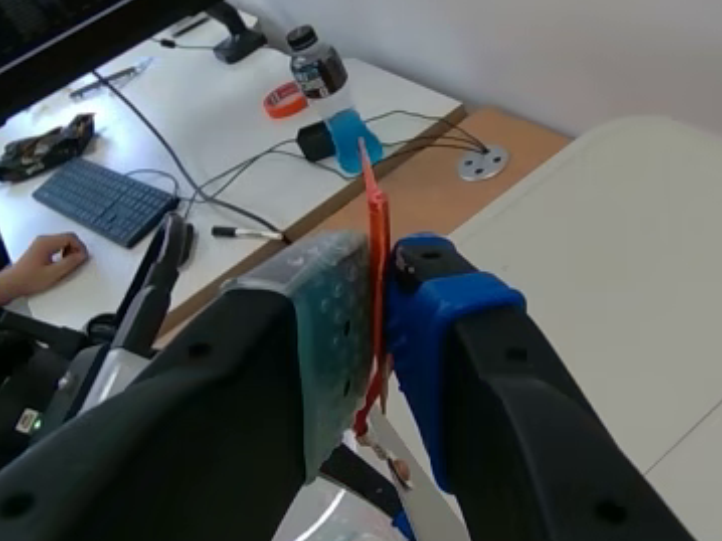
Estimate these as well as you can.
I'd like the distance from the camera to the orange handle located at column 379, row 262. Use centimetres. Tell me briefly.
Looks like 12.8 centimeters.
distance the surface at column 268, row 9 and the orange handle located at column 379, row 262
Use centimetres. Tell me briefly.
Approximately 174.3 centimeters.
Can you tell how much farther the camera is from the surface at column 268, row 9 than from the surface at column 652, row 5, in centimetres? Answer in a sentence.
The surface at column 268, row 9 sits 99.8 centimeters further back.
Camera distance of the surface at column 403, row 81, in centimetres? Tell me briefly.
Maybe 133.3 centimeters.
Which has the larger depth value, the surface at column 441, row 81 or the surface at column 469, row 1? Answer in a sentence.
The surface at column 441, row 81 is the more distant one.
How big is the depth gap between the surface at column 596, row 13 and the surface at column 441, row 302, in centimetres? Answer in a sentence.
The surface at column 596, row 13 sits 74.3 centimeters further back.
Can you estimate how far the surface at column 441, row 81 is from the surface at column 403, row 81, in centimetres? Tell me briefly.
Close to 7.9 centimeters.
